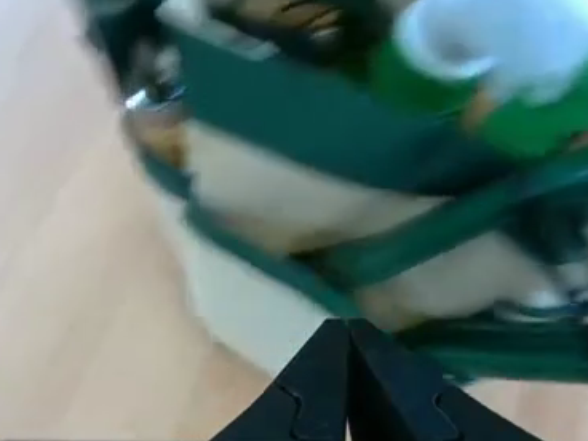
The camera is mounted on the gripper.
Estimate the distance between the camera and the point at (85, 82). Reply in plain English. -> The point at (85, 82) is at a depth of 0.260 meters.
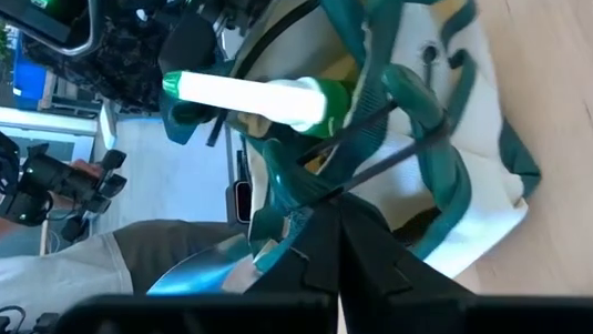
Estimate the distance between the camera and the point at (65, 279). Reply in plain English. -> The point at (65, 279) is at a depth of 0.635 meters.
